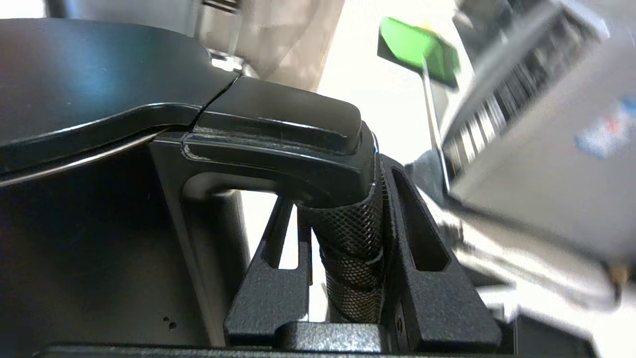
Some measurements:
For this image, determine the depth of the spot at column 616, row 63.
[a] 16.4 centimeters [b] 32.3 centimeters
b
Are the camera and the spot at column 544, row 276 separated by more than 89 centimeters?
[a] No [b] Yes
a
Guess how far the spot at column 402, row 147 is from the lens.
[a] 58.7 centimeters [b] 21.4 centimeters [c] 35.5 centimeters [d] 97.3 centimeters
a
Need depth of the spot at column 265, row 56 from the camera.
[a] 154.6 centimeters [b] 74.0 centimeters [c] 35.4 centimeters [d] 322.7 centimeters
a
How far away from the viewer does the spot at column 395, row 108 sit?
[a] 140.1 centimeters [b] 67.4 centimeters
b
